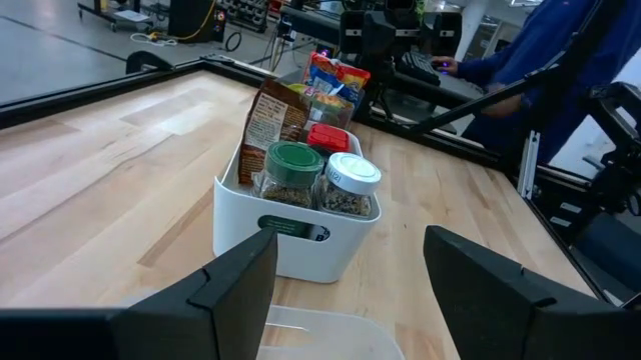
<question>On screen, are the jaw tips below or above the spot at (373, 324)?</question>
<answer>above</answer>
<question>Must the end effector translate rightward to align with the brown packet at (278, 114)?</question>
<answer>no</answer>
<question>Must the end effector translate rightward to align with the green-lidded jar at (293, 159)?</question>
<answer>no</answer>
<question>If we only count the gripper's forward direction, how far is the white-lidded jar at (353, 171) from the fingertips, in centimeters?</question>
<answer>approx. 14.3 cm</answer>
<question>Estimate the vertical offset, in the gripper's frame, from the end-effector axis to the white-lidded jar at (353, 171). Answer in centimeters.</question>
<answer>down by 2.2 cm</answer>
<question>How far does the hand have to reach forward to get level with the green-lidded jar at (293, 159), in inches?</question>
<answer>approx. 5.3 in</answer>
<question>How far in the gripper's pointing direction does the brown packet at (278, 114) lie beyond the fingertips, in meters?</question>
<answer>approx. 0.284 m</answer>
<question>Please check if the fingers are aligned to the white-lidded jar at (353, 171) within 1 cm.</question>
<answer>no</answer>
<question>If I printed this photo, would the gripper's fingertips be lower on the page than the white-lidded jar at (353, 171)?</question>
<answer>yes</answer>
